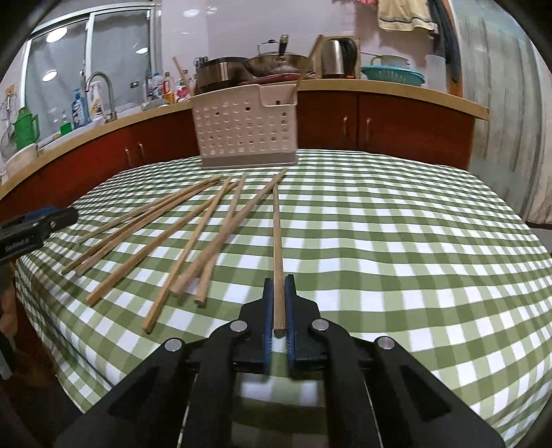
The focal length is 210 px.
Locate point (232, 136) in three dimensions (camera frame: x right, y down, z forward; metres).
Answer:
(-0.078, -0.165, 0.332)

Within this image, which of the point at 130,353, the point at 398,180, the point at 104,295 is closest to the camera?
the point at 130,353

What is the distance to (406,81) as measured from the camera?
57.0cm

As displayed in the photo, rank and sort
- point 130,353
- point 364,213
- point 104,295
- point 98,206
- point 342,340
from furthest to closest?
point 98,206 → point 364,213 → point 104,295 → point 130,353 → point 342,340

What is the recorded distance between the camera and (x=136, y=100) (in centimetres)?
101.3

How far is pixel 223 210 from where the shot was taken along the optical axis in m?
0.233

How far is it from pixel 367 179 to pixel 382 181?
0.023 m

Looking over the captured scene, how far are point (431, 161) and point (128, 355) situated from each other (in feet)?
2.412

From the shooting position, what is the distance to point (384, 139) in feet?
1.764

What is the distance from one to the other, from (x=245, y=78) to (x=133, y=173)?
0.837 m

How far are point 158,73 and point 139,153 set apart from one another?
94.3 cm

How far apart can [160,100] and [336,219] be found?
1.123m

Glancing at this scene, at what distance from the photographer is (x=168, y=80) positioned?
940mm

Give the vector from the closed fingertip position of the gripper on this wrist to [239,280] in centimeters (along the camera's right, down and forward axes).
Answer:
(-2.7, -0.3, 1.3)

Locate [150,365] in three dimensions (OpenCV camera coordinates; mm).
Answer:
(-41, 44, 50)

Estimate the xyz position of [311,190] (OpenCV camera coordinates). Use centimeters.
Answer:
(4.3, -5.3, 26.0)

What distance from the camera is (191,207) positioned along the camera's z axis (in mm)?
248

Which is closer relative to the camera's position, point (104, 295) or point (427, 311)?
point (427, 311)

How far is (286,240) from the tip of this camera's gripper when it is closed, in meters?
0.057

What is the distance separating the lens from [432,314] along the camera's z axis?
0.324 feet

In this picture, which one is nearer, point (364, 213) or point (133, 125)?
point (364, 213)

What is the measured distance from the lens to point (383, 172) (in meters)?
0.307

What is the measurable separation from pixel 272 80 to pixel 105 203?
0.779m

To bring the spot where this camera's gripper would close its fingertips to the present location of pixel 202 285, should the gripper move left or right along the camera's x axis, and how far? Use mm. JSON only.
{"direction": "left", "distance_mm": 51}

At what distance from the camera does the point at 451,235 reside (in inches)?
6.36

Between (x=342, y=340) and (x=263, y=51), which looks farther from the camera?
(x=263, y=51)

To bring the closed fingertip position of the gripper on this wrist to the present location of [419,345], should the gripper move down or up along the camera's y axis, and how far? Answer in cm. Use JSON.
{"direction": "down", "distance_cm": 2.7}
